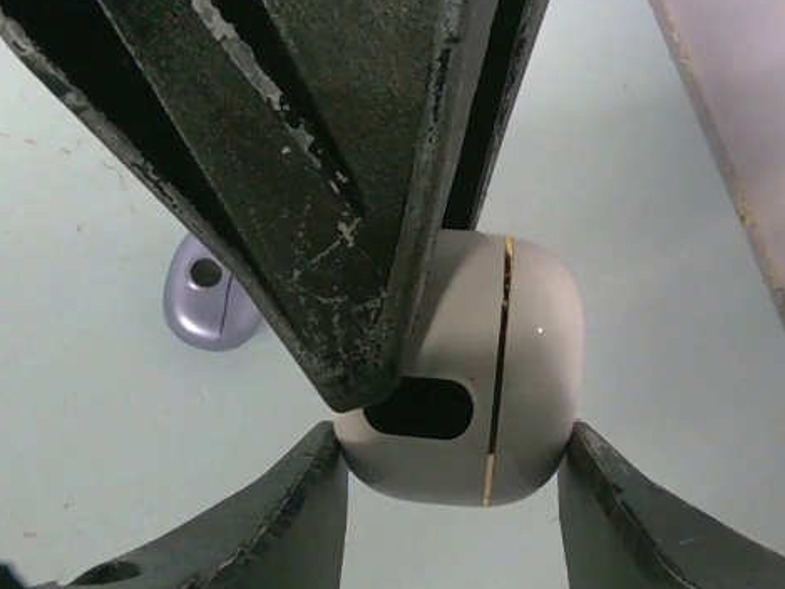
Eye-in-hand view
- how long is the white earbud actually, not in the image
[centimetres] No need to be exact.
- Approx. 5 centimetres.
